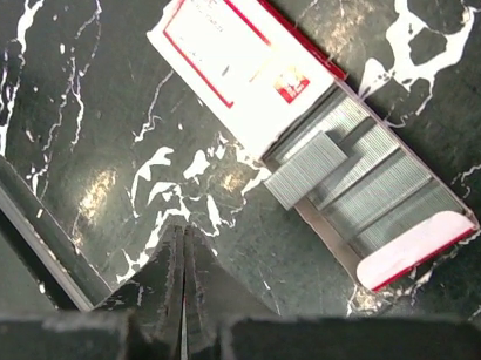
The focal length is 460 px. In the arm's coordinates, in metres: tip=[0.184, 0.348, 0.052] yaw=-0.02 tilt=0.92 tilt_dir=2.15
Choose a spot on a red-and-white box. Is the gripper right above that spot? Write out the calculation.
Red-and-white box: pixel (239, 56)
Where the gripper would land: (246, 215)
Gap right in the picture: about 0.004 m
Gap up in the picture: about 0.059 m
Picture right, in the arm's axes = (cos(yaw), sin(yaw)) = (cos(-0.02), sin(-0.02)) = (1.000, -0.020)
Picture up, in the arm's axes = (-sin(yaw), cos(yaw)) = (0.020, 1.000)
Move = gap right * picture right + gap up * picture up = 0.004 * (1.000, -0.020) + 0.059 * (0.020, 1.000) = (0.005, 0.059) m
Target = tip + move = (0.184, 0.348) + (0.005, 0.059) = (0.189, 0.407) m
Distance to move = sqrt(0.005^2 + 0.059^2) = 0.059 m
Lined up (within 0.02 m)? 0.059 >= 0.02, so no
